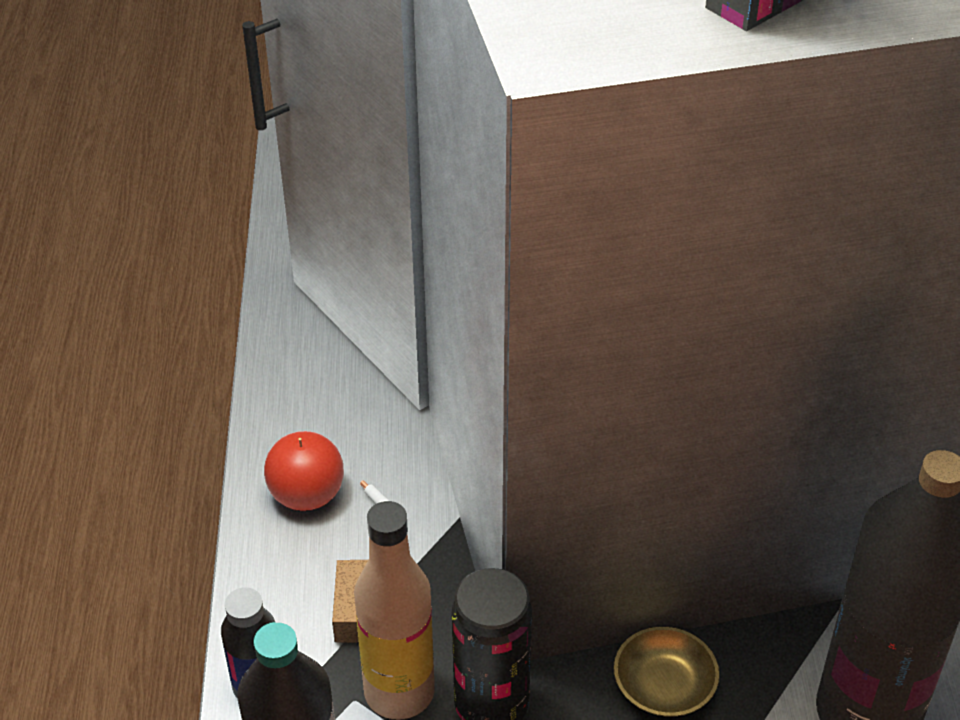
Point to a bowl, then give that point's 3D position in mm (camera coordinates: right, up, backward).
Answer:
(666, 671), at (159, -265, -1350)

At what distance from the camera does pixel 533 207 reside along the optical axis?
100.0 centimetres

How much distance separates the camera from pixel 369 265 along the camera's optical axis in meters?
1.508

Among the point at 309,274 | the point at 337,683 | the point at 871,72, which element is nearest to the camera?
the point at 871,72

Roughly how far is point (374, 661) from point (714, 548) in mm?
293

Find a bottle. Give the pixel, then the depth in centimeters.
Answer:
(898, 602), 115.7 centimeters

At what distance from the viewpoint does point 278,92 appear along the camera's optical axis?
1.506 meters

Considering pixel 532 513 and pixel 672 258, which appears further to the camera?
pixel 532 513

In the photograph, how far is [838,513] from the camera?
1.313 m

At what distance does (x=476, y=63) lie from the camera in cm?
101.7

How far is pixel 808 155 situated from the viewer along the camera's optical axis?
102.2cm

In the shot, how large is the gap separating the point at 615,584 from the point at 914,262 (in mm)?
375

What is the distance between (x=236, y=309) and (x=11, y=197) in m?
0.590

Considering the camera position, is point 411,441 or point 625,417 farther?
point 411,441

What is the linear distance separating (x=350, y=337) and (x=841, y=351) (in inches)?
24.09

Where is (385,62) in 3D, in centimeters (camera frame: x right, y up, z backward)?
(-7.7, 24.3, -129.7)

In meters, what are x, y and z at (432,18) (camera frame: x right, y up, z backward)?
(-0.035, 0.250, -1.161)

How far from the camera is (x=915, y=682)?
4.021 ft

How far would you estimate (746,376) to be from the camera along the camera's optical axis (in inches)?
45.79
